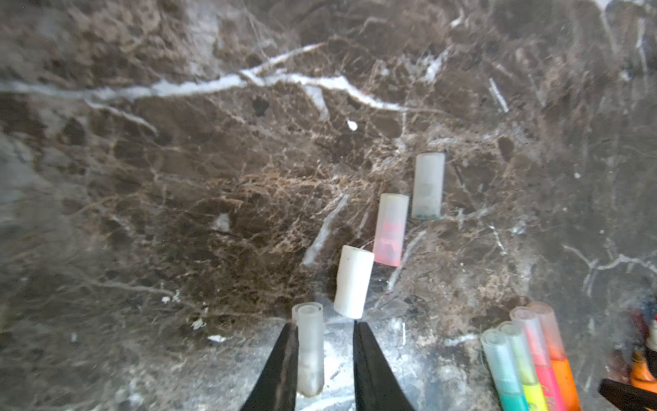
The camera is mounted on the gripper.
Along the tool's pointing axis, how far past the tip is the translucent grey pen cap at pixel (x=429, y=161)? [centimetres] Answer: 6.7 centimetres
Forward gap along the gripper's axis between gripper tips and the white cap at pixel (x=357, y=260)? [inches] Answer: 1.1 inches
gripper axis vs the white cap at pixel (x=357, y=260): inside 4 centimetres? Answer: yes
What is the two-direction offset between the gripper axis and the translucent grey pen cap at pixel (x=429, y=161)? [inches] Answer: right by 2.4 inches; up by 1.9 inches
